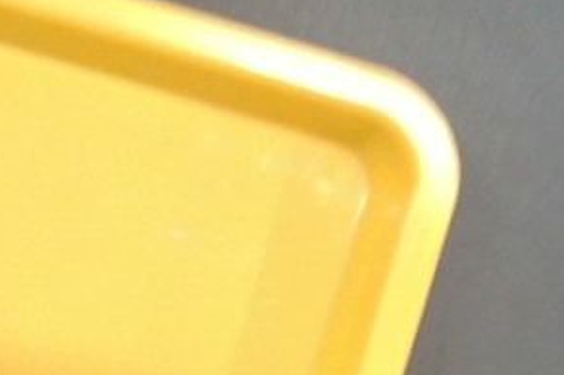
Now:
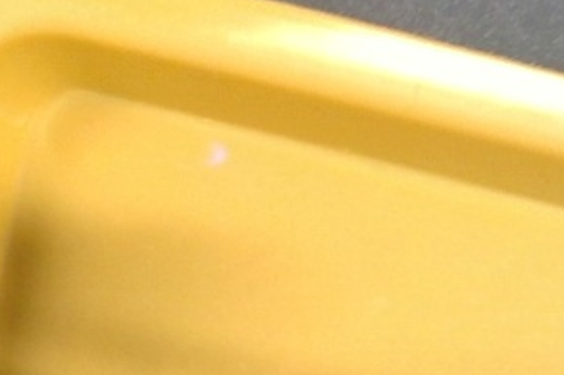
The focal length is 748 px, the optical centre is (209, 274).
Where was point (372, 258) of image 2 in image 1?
[1, 108]
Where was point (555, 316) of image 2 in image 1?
[120, 152]
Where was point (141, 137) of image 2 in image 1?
out of view
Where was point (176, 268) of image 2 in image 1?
out of view
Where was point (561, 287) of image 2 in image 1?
[123, 133]
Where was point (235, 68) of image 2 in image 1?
out of view
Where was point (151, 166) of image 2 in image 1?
out of view
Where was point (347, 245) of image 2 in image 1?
out of view
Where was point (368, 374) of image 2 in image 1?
out of view
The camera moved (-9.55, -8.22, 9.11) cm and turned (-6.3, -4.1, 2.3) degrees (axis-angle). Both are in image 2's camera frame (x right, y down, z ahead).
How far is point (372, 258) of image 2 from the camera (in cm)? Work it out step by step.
Match in image 1: (1, 108)
Lens distortion: small
Corrected for the turn = (1, 108) rotated by (6.3, 4.1, -2.3) degrees = (44, 31)
Disparity in x = 44 − 372 = -328 px
Pixels from centre = 44 − 209 = -165 px
Depth = (focal length × move right − pixels from centre × move ahead) / disparity = (748 × (-9.55) − (-165) × 9.11) / (-328) = (-7143.4 − (-1503.15)) / (-328) = -5640.25 / (-328) = 17.2 cm
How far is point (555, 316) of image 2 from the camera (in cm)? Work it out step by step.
Match in image 1: (120, 152)
Lens distortion: small
Corrected for the turn = (120, 152) rotated by (6.3, 4.1, -2.3) degrees = (166, 69)
Disparity in x = 166 − 555 = -389 px
Pixels from centre = 166 − 209 = -43 px
Depth = (focal length × move right − pixels from centre × move ahead) / disparity = (748 × (-9.55) − (-43) × 9.11) / (-389) = (-7143.4 − (-391.73)) / (-389) = -6751.67 / (-389) = 17.4 cm
